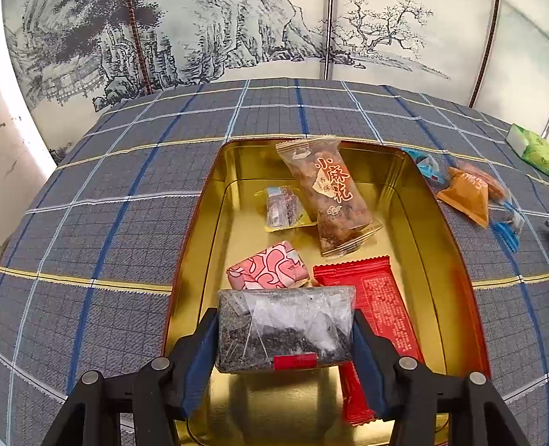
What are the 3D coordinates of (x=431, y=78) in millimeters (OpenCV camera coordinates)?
(448, -441, 554)

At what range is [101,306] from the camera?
0.17m

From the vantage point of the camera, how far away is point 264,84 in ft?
1.56

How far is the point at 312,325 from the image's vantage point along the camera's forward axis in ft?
0.31

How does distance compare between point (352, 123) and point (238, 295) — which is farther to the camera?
point (352, 123)

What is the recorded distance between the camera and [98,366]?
135mm

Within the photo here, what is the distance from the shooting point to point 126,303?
0.563 ft

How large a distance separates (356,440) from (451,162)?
353 mm

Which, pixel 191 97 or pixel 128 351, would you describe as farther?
pixel 191 97

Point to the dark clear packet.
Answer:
(285,329)

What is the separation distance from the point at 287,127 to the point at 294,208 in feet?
0.59

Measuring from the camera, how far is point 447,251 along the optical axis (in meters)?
0.15

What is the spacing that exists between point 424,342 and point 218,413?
148mm

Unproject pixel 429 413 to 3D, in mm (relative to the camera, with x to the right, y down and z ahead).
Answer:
(41, 50, 44)

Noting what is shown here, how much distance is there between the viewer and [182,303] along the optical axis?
13.3cm

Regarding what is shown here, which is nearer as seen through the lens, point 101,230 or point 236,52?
point 101,230

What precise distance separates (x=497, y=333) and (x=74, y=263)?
401 millimetres

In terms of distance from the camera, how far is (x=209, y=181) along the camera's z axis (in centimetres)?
18.3
